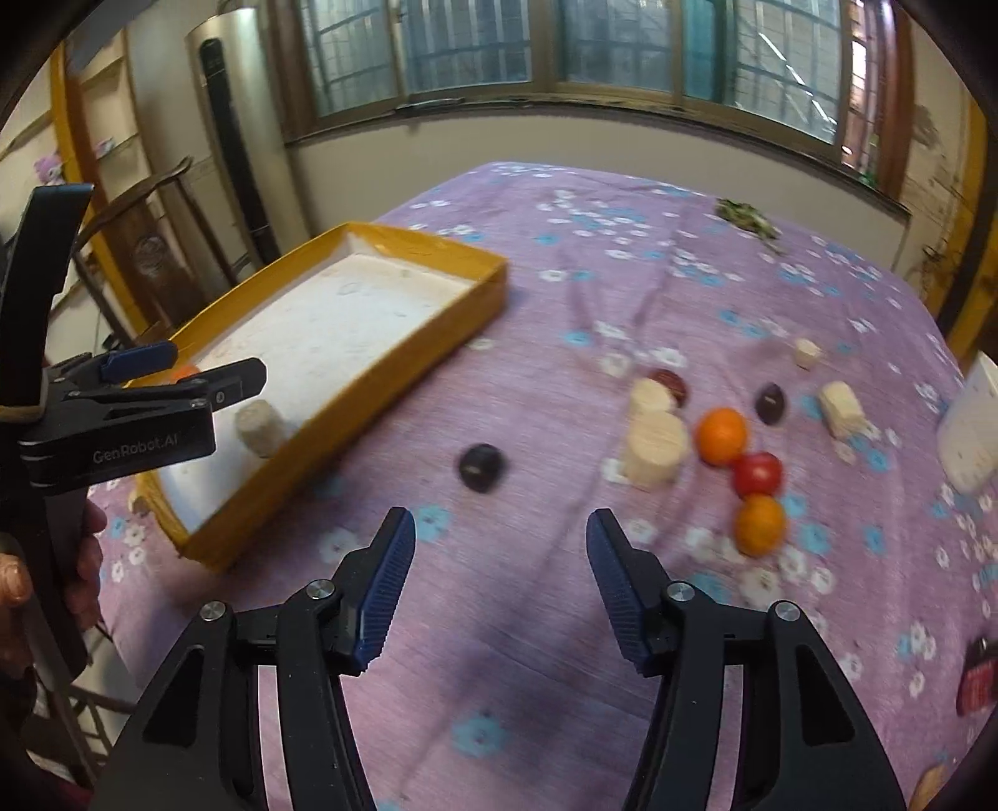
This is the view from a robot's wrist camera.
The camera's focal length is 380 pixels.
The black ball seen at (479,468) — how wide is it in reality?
0.023 m.

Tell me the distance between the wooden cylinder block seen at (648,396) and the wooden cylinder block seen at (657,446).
0.047 m.

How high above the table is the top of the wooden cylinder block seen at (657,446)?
0.026 m.

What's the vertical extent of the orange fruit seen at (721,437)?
0.027 m.

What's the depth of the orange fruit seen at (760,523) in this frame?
0.150 m.

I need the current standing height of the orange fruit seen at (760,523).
0.026 m.

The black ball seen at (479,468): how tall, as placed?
0.016 m.

